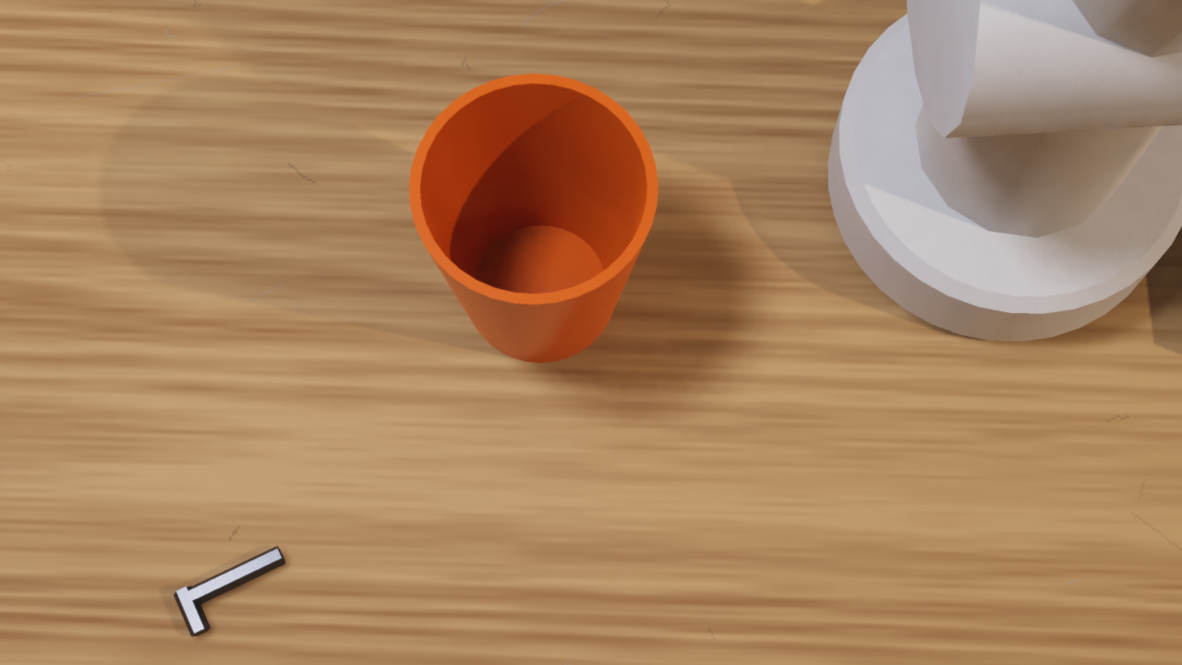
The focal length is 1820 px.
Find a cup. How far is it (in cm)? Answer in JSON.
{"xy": [535, 210], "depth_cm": 56.7}
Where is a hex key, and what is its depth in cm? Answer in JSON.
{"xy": [222, 586], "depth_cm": 53.9}
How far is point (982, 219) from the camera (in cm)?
53.9
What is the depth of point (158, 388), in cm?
56.3
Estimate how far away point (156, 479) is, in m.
0.55
